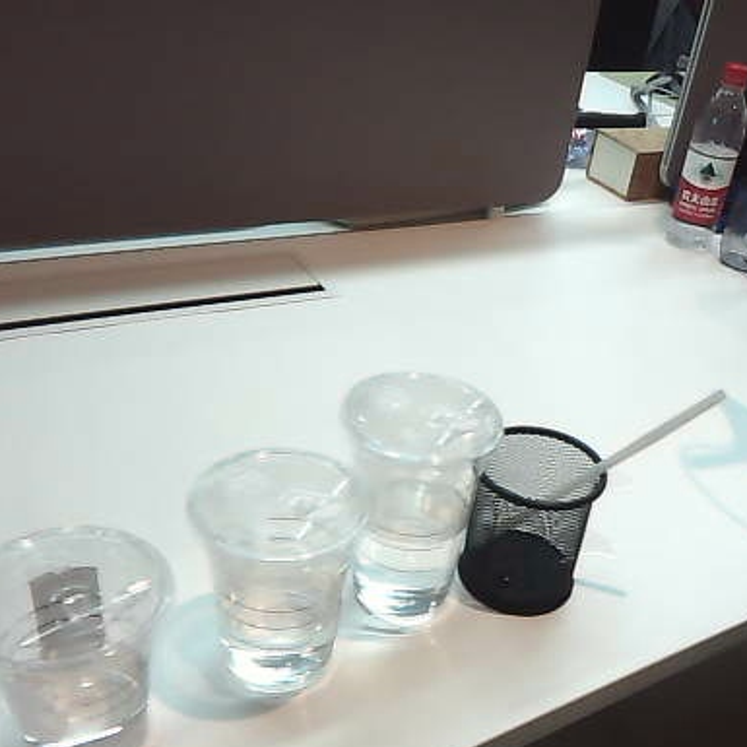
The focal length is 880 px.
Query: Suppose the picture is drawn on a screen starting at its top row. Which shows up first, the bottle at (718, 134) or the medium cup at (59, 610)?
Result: the bottle
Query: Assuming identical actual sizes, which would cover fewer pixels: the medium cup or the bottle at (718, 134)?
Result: the bottle
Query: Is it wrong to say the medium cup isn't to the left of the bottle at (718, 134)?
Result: yes
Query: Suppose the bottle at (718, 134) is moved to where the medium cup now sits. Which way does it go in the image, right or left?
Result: left
